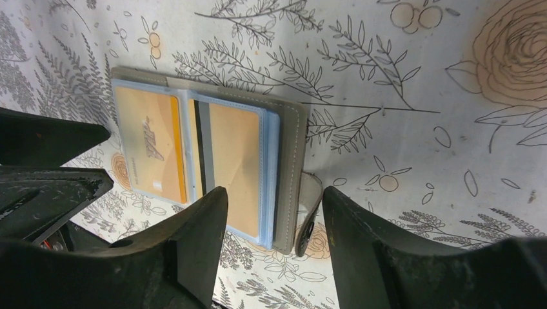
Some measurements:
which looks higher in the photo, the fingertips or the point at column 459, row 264 The fingertips are higher in the photo.
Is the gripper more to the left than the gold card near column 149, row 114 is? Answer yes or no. No
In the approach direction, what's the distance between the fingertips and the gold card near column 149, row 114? It's 6.6 cm.
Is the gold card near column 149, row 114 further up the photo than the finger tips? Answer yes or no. Yes.
